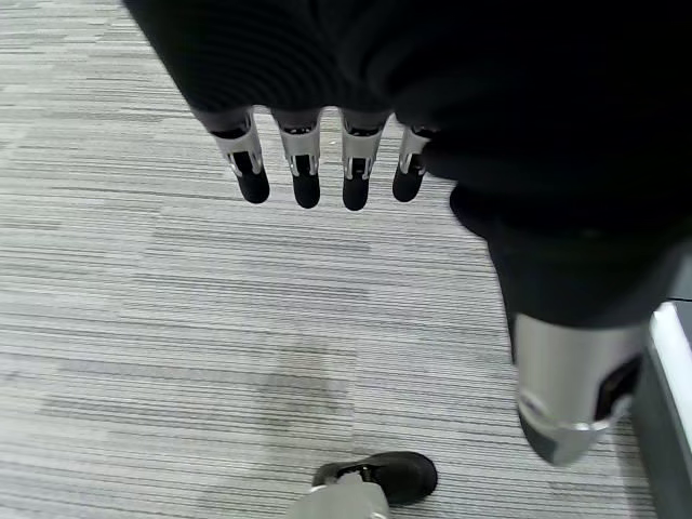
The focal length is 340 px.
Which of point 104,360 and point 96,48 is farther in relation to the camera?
point 96,48

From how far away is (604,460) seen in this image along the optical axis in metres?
0.561

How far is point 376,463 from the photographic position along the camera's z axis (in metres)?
0.525

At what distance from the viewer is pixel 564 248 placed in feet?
0.155

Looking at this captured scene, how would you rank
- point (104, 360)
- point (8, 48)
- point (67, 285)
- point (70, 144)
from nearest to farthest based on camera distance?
point (104, 360) → point (67, 285) → point (70, 144) → point (8, 48)

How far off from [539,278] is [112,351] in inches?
28.24

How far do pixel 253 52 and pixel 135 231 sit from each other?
0.800 m

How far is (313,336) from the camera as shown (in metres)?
0.634

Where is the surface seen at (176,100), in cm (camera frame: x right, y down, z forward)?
(-50.3, -50.4, 96.7)

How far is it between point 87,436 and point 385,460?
0.466m

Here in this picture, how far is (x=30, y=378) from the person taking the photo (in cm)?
56.2

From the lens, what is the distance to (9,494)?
479mm

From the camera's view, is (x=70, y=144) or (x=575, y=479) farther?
(x=70, y=144)

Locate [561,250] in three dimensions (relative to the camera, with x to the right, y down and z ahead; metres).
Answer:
(0.029, -0.004, 0.048)

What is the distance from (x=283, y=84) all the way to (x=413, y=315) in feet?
2.044

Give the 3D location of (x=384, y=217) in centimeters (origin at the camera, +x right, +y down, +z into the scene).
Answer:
(7.2, -14.0, 79.5)

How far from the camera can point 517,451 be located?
560mm

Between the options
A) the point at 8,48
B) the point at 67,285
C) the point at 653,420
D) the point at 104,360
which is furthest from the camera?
the point at 8,48

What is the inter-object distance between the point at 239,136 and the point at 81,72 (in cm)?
130.5

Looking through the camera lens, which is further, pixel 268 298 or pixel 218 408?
pixel 268 298

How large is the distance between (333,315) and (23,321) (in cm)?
56.0

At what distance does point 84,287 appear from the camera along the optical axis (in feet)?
2.144

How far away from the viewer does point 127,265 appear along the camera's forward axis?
68.4cm
